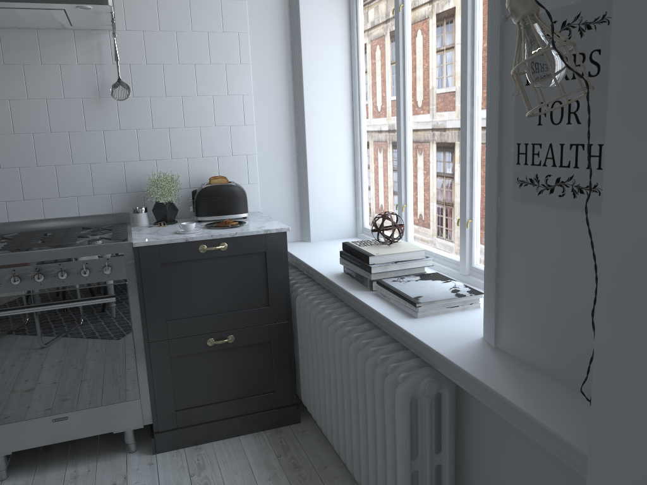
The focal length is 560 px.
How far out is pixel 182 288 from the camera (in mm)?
2607

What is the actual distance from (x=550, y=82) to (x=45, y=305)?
2199 mm

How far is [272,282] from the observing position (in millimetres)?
2737

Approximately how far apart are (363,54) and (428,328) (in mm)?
1895

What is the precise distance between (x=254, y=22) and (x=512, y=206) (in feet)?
6.99

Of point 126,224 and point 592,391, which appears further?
point 126,224

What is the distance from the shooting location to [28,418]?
2.47 meters

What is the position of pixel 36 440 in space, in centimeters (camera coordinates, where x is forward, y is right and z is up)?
(250, -128, -88)

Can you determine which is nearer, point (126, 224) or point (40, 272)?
point (40, 272)

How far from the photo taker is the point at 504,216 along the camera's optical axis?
61.4 inches

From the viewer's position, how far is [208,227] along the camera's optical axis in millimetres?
2761

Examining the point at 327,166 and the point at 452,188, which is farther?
the point at 327,166

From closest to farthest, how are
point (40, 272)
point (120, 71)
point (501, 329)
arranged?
point (501, 329) → point (40, 272) → point (120, 71)

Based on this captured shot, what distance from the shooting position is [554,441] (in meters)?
1.26

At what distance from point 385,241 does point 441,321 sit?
0.68 meters

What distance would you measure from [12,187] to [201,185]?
936mm

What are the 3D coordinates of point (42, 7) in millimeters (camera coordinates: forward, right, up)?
(2341, -1176, 981)

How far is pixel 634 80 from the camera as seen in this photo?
2.72ft

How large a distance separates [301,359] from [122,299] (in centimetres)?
91

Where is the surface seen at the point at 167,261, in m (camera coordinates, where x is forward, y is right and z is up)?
(2.55, -0.71, -0.08)

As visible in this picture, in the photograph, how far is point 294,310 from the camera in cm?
285

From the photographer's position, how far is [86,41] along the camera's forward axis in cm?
284

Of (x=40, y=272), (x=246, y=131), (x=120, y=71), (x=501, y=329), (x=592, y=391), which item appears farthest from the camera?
(x=246, y=131)
